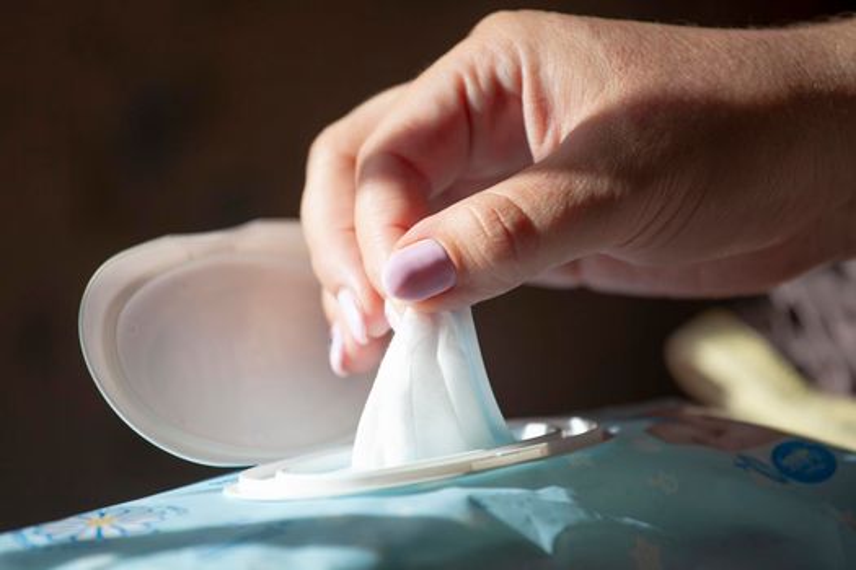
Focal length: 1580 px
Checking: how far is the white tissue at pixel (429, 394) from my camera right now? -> 37.9 cm or so.
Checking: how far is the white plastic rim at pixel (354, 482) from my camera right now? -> 34.8 cm or so.
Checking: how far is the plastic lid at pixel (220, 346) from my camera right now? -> 43.6 cm or so.
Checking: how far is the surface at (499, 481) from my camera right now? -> 35.6 cm or so.
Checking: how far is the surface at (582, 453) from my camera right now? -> 37.8 cm or so.
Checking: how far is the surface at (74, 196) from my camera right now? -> 58.1 cm or so.
